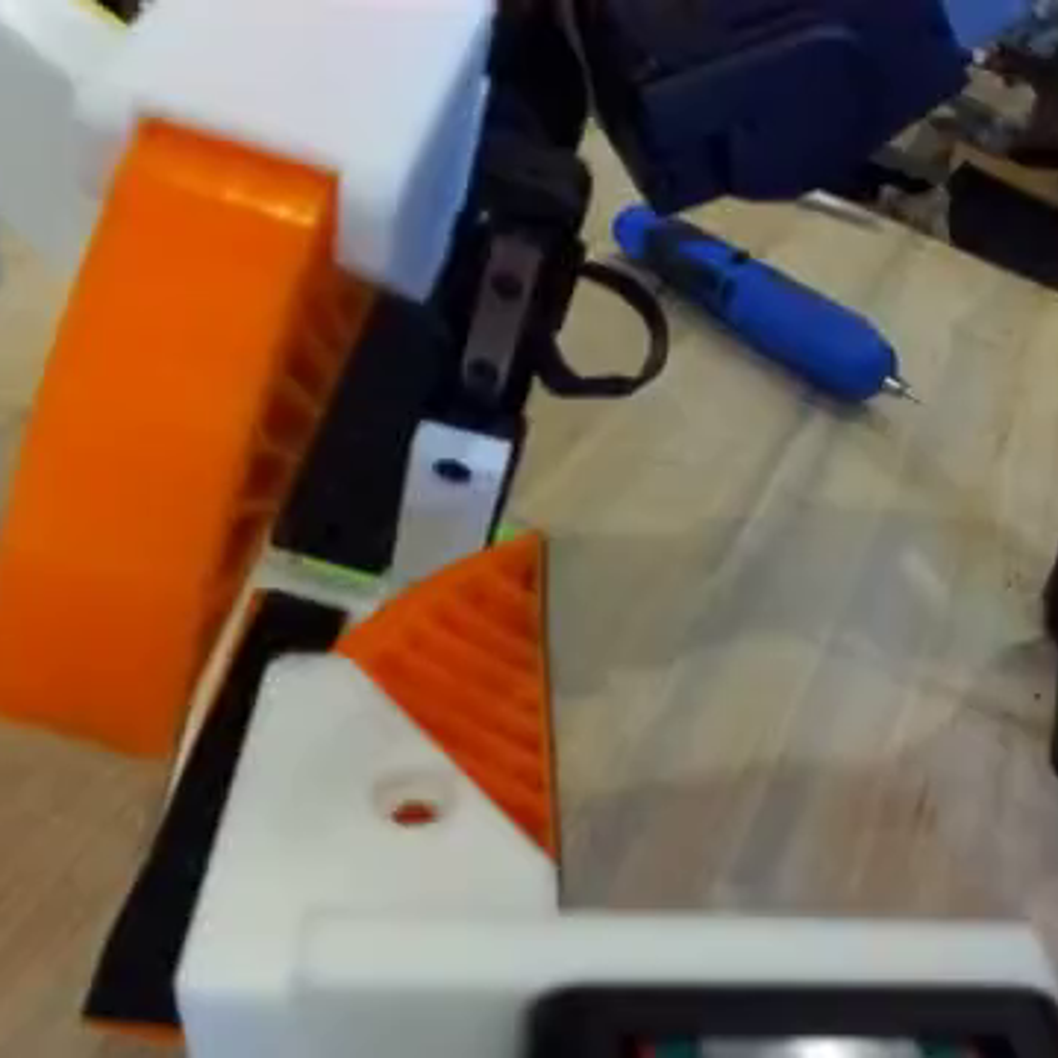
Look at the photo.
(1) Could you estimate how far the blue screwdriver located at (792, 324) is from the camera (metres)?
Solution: 0.618 metres.
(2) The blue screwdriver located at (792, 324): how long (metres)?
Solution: 0.214 metres.
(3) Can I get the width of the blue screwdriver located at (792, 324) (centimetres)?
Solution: 4.3 centimetres.
